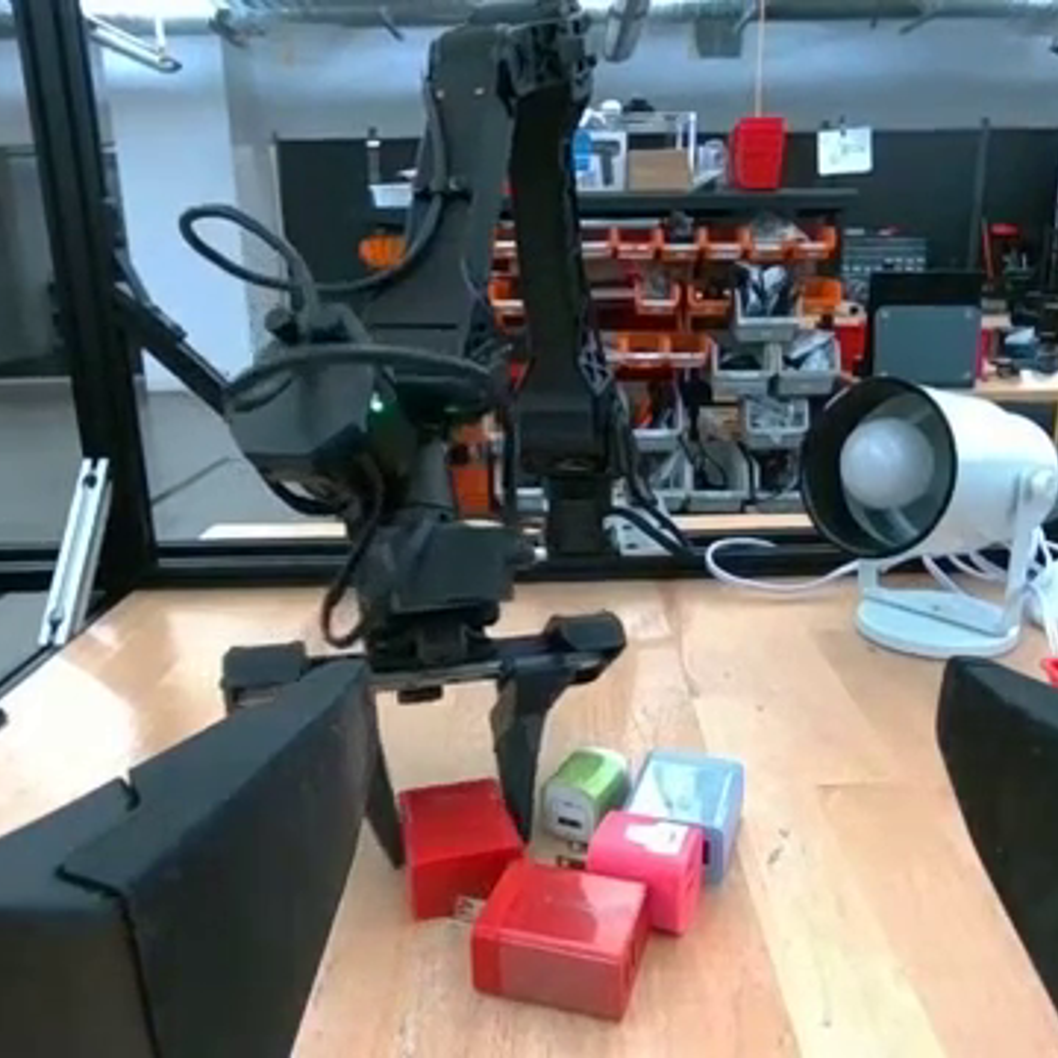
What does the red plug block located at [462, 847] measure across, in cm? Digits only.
4.4
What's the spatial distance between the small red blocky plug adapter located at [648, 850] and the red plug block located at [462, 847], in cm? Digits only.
7.4
